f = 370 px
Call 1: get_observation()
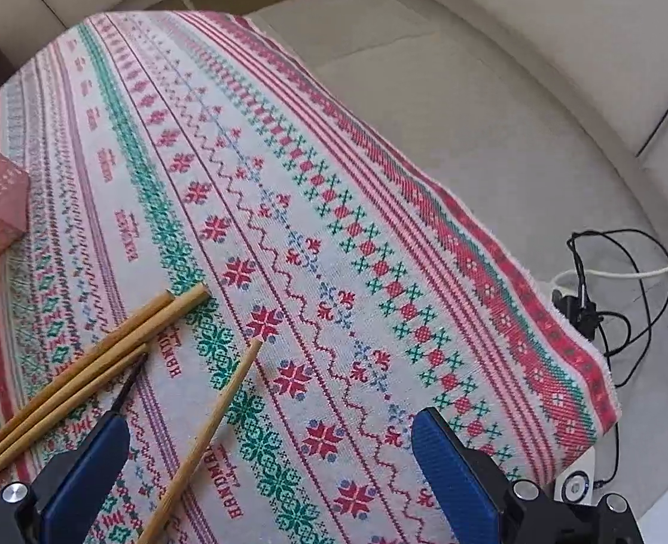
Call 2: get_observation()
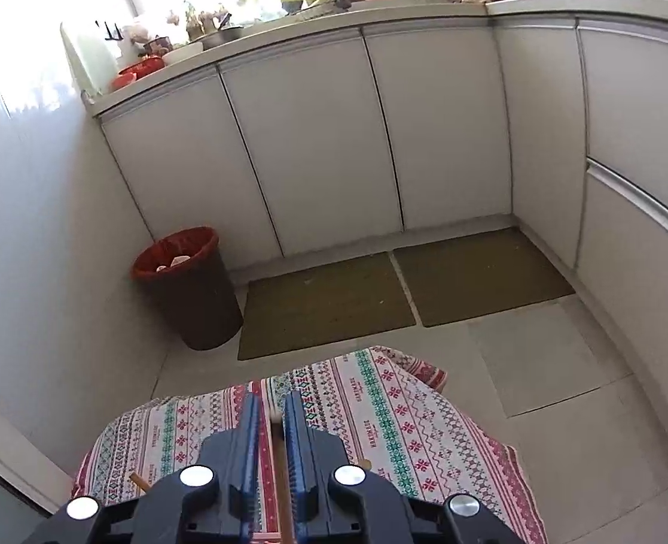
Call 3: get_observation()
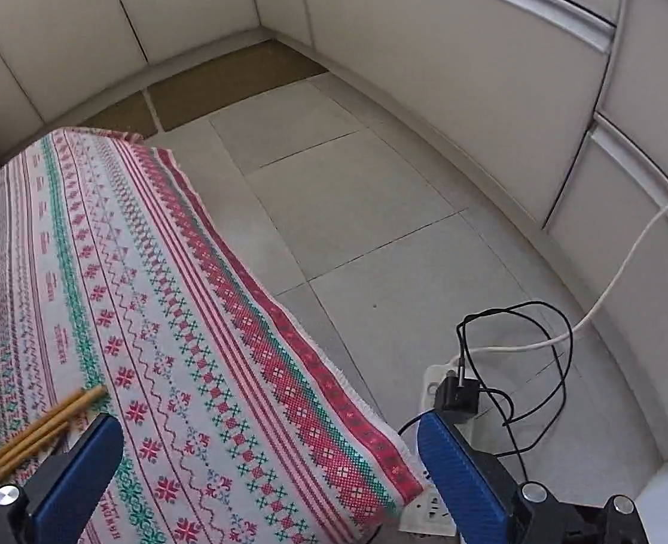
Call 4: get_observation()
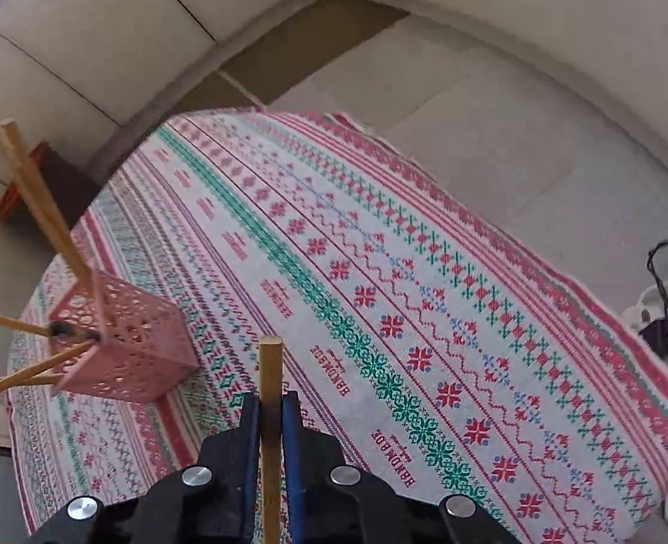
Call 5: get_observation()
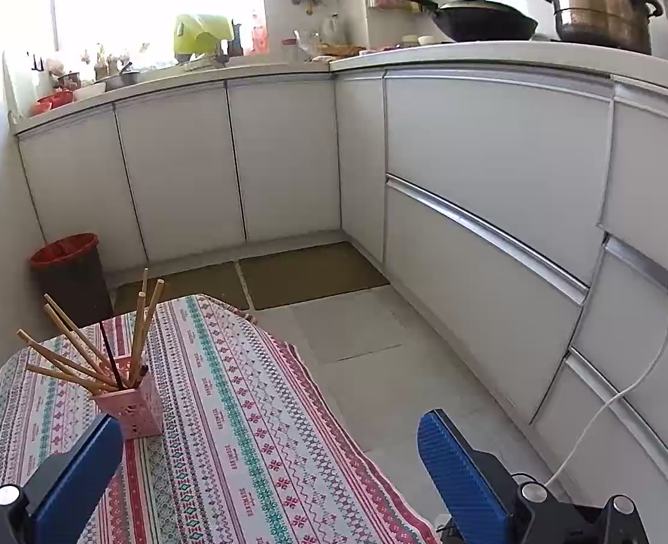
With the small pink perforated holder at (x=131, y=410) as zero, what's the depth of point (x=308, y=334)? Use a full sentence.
Compared with the small pink perforated holder at (x=131, y=410), point (x=308, y=334) is farther from the lens by 0.668 metres.
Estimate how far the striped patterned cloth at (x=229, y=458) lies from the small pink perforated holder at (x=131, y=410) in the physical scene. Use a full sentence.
The distance separating the small pink perforated holder at (x=131, y=410) and the striped patterned cloth at (x=229, y=458) is roughly 0.145 metres.
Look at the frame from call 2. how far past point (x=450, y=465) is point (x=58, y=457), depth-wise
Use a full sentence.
The distance from the camera to point (x=58, y=457) exceeds that to point (x=450, y=465) by 0.119 metres.
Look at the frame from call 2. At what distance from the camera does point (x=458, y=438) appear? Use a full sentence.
Point (x=458, y=438) has a depth from the camera of 0.399 metres.
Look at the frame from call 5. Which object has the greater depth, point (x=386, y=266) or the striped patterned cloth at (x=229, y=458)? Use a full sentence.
When point (x=386, y=266) and the striped patterned cloth at (x=229, y=458) are compared by camera distance, the farther is point (x=386, y=266).
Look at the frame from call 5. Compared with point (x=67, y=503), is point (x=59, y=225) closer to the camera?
no
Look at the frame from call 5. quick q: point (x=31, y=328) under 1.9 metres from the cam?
yes
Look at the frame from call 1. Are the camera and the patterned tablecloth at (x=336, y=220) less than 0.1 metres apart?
no
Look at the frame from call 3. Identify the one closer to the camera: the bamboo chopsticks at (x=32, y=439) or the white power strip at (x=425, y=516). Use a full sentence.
When the bamboo chopsticks at (x=32, y=439) and the white power strip at (x=425, y=516) are compared by distance to the camera, the closer is the bamboo chopsticks.
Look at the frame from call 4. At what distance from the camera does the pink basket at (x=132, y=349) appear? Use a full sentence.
The camera sees the pink basket at (x=132, y=349) at a depth of 0.212 metres.
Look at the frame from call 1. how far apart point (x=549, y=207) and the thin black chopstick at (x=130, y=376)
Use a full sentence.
A string stretched from point (x=549, y=207) to the thin black chopstick at (x=130, y=376) would measure 0.524 metres.
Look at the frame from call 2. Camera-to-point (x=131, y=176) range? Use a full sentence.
The depth at point (x=131, y=176) is 0.993 metres.
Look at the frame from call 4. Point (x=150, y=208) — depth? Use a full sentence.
The camera is separated from point (x=150, y=208) by 0.387 metres.
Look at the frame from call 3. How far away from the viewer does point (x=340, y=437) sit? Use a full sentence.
From the lens, point (x=340, y=437) is about 0.201 metres away.
